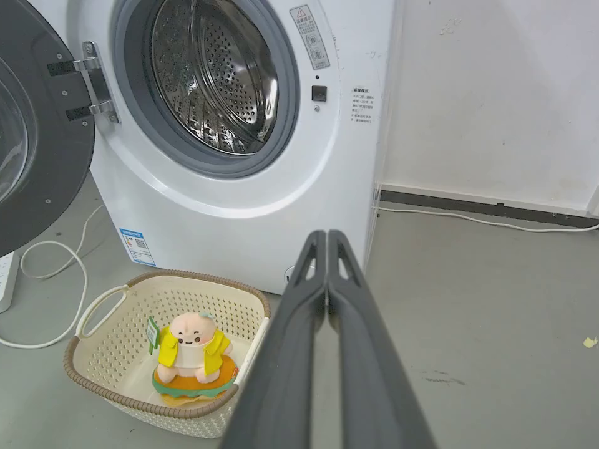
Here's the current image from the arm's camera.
Can you tell how far point column 500, row 185 is from the camera (cm)? Its depth is about 93.0 cm.
Estimate the camera's range to point column 295, row 161. I need it in cm. Somewhere near 52.4 cm.
how far between point column 529, row 80 and point column 516, row 196
I need it in cm. It's about 35.6 cm.
